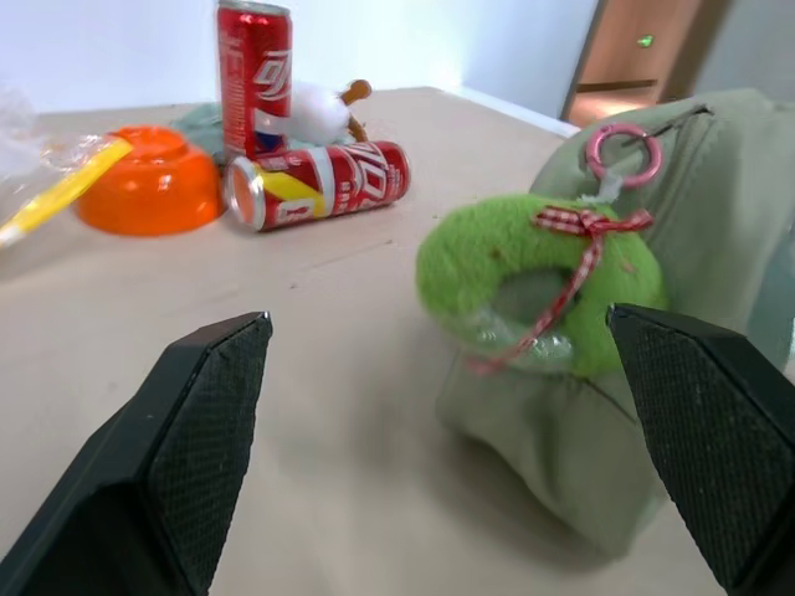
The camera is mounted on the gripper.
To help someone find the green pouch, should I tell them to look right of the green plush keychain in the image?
yes
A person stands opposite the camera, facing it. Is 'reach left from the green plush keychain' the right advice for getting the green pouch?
yes
